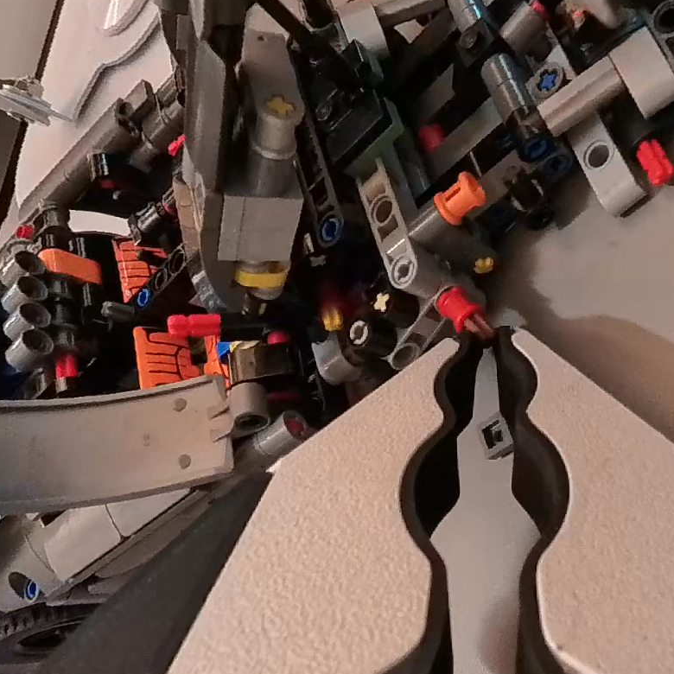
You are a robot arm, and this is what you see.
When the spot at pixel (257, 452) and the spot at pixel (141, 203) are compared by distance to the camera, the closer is the spot at pixel (257, 452).
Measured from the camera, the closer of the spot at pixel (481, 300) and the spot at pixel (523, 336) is the spot at pixel (523, 336).
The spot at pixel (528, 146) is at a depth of fourteen centimetres.
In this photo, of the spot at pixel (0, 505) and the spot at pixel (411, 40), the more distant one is the spot at pixel (411, 40).
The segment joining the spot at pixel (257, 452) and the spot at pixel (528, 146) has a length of eight centimetres.
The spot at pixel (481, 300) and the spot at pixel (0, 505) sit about ten centimetres from each other.
